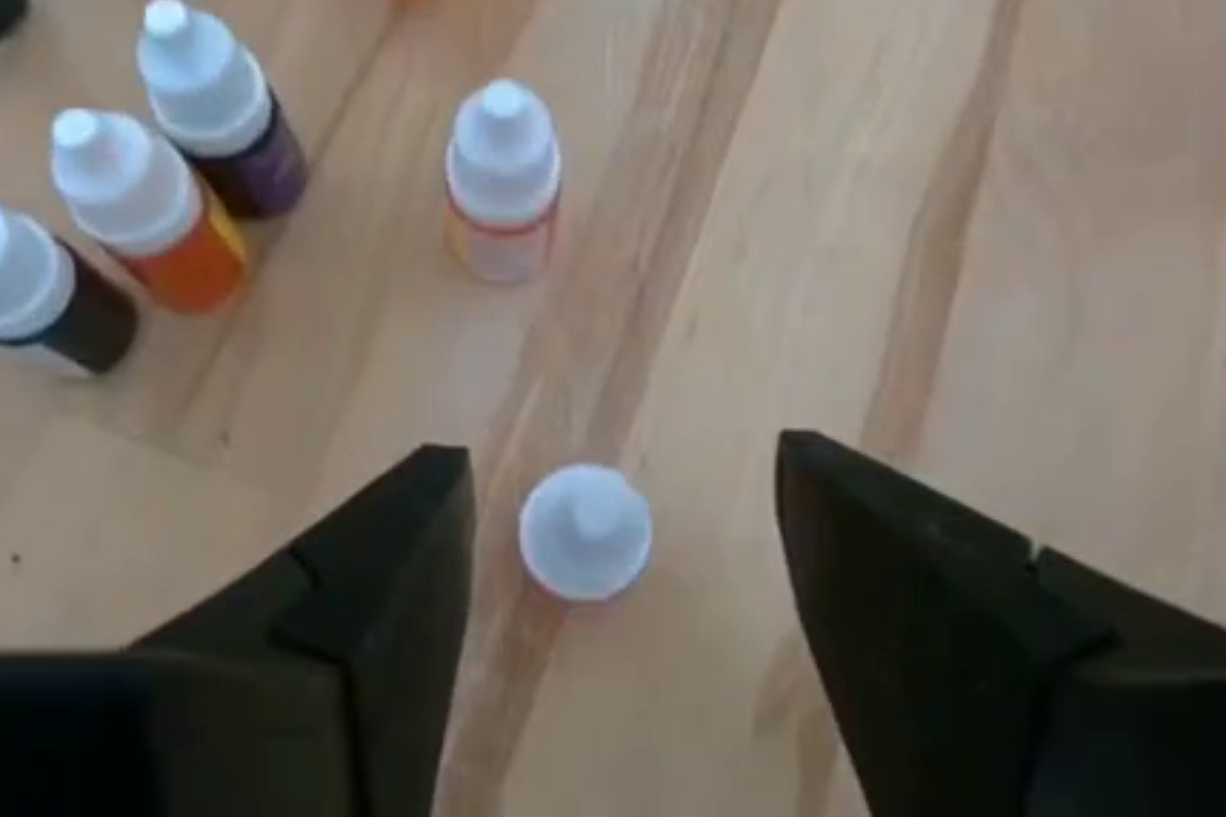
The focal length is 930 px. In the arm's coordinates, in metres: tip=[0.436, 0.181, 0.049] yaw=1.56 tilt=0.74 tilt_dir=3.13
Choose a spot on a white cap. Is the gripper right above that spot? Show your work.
White cap: at (587, 532)
Spot straight below the gripper: (613, 499)
Gap right in the picture ≈ -0.004 m
Gap up in the picture ≈ -0.004 m
Picture right, in the arm's axes = (cos(yaw), sin(yaw)) = (cos(1.56), sin(1.56)) = (0.011, 1.000)
Picture up, in the arm's axes = (-sin(yaw), cos(yaw)) = (-1.000, 0.011)
Move = gap right × picture right + gap up × picture up = -0.004 × (0.011, 1.000) + (-0.004) × (-1.000, 0.011) = (0.004, -0.004) m
Goal = tip + move = (0.436, 0.181) + (0.004, -0.004) = (0.440, 0.177) m
Distance to move = √(0.004² + (-0.004)²) = 0.006 m
Lined up (within 0.02 m)? 0.006 < 0.02, so yes
